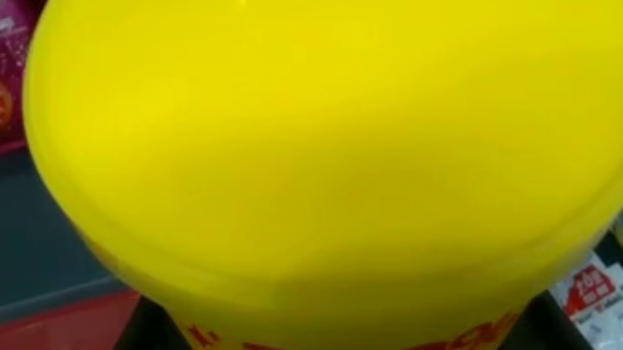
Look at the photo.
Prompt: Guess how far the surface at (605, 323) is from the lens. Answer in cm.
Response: Approximately 73.9 centimetres

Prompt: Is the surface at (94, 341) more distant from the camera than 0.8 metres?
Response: No

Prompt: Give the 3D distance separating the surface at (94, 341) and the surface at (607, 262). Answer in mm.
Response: Approximately 715 millimetres

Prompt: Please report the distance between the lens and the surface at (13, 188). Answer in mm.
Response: Approximately 436 millimetres

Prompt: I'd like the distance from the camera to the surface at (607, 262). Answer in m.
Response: Approximately 0.822 metres

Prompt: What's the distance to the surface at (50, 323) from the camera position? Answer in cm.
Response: Approximately 33.7 centimetres

